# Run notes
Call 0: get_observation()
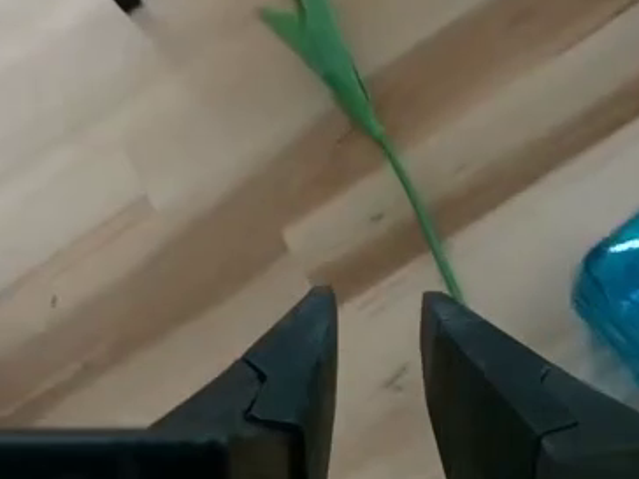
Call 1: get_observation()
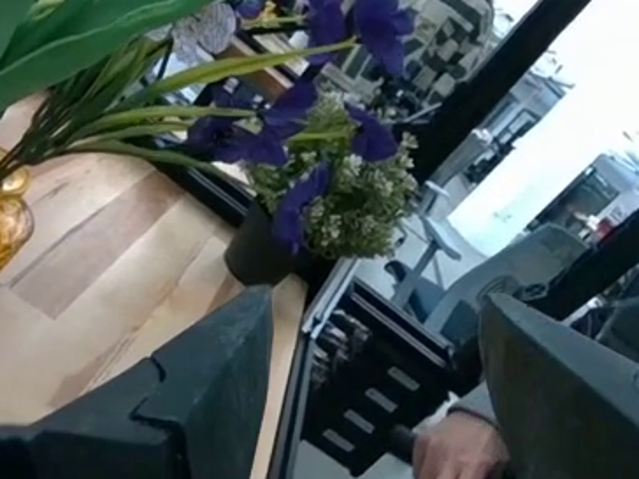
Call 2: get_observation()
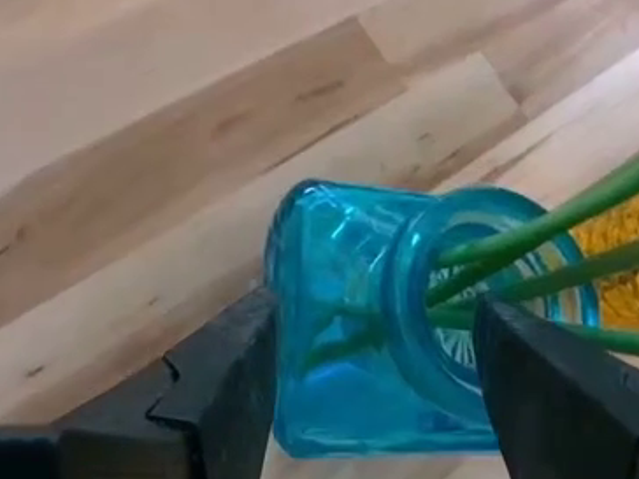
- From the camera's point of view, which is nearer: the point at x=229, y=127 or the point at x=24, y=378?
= point at x=24, y=378
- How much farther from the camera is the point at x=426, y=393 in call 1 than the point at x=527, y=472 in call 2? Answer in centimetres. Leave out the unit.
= 65.8
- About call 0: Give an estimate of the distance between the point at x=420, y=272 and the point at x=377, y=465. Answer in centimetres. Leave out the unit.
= 8.0
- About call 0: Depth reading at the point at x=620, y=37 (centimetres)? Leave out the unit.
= 24.7
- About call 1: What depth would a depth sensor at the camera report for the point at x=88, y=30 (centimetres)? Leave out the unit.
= 15.3
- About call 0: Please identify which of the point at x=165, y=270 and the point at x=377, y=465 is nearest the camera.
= point at x=377, y=465
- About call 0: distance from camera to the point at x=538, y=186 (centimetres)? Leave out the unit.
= 24.1
